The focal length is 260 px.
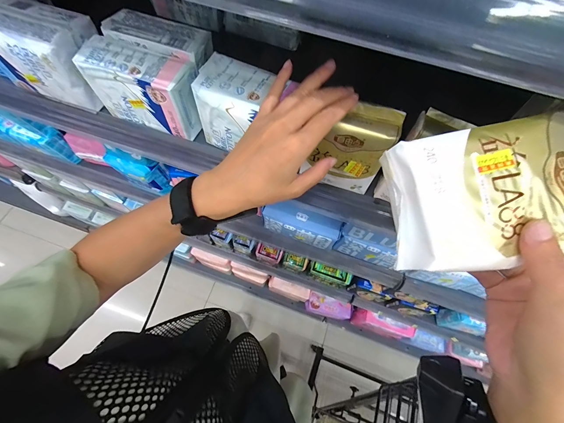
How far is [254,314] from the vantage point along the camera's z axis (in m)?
1.245

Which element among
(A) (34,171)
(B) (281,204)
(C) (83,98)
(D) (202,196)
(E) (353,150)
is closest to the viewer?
(D) (202,196)

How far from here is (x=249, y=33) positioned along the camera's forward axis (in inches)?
17.65

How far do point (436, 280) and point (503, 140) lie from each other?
0.412m

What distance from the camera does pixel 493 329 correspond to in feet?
0.635

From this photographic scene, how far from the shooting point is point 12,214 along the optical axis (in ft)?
4.217

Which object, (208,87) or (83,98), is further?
(83,98)

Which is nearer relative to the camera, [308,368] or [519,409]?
[519,409]

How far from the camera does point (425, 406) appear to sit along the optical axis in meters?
0.215

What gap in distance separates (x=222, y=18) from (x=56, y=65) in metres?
0.265

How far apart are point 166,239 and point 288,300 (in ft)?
3.255

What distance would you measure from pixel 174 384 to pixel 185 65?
32.9 centimetres

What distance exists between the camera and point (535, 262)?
160mm

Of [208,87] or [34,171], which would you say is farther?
[34,171]

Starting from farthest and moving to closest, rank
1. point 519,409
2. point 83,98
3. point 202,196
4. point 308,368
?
point 308,368
point 83,98
point 202,196
point 519,409

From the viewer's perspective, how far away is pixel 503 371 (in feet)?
0.583

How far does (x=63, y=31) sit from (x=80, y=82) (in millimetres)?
55

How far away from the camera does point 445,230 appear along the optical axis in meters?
0.169

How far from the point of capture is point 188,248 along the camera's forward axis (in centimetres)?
101.8

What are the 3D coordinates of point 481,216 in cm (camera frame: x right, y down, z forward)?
(12.6, 0.3, 16.6)

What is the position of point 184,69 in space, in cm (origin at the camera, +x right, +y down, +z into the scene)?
(-11.1, -16.1, 29.9)

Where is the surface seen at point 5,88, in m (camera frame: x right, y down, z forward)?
(-0.395, -0.176, 0.377)

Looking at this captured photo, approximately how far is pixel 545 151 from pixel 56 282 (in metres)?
0.387
